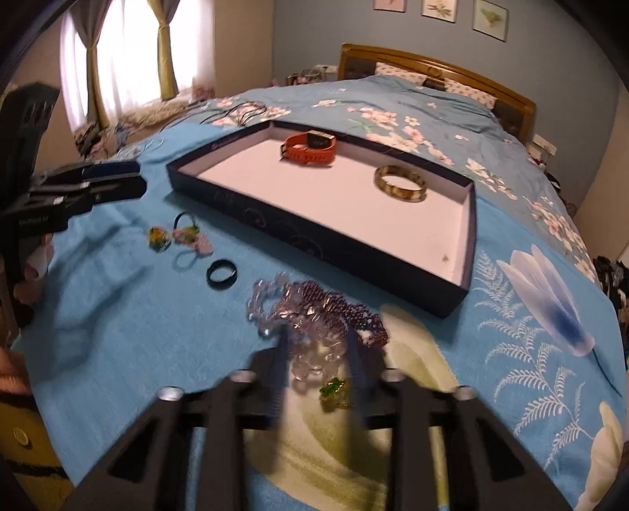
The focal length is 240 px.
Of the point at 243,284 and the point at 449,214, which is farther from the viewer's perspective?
the point at 449,214

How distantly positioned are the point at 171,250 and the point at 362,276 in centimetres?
14.9

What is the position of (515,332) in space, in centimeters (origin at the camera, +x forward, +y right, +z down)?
(13.4, 15.3, 4.6)

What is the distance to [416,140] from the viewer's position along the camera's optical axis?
0.547 meters

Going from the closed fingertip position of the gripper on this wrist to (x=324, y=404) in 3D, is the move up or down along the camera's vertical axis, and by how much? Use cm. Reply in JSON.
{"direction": "down", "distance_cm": 3.0}

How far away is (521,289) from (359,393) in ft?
0.633

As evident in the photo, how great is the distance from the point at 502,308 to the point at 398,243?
104mm

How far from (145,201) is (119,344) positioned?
17.4 centimetres

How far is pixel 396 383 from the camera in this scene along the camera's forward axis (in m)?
0.073

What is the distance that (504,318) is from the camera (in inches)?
5.59

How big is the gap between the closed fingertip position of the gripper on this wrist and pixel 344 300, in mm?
32

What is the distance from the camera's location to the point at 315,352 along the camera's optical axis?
0.417 ft

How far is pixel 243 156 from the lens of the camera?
27.9cm

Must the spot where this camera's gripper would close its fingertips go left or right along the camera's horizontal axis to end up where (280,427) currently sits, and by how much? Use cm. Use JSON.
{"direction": "left", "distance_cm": 1.8}

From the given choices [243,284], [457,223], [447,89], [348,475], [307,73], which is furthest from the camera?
[307,73]

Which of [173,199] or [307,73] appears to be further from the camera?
[307,73]

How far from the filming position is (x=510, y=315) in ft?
0.473

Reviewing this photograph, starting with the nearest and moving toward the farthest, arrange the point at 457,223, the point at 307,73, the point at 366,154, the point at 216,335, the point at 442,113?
1. the point at 216,335
2. the point at 457,223
3. the point at 366,154
4. the point at 442,113
5. the point at 307,73

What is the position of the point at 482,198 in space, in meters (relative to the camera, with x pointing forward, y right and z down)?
(0.239, 0.209, -0.092)

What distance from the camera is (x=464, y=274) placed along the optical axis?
0.141m

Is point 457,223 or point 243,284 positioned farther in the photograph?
point 457,223

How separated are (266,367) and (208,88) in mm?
2774

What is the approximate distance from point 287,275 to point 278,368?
0.268ft

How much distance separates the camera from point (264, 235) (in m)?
0.183

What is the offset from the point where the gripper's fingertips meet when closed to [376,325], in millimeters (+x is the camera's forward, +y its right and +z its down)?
(9, 35, -5)

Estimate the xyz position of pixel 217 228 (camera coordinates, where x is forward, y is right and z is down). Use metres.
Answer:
(0.187, -0.082, -0.036)

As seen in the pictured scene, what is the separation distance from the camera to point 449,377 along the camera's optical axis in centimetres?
11.6
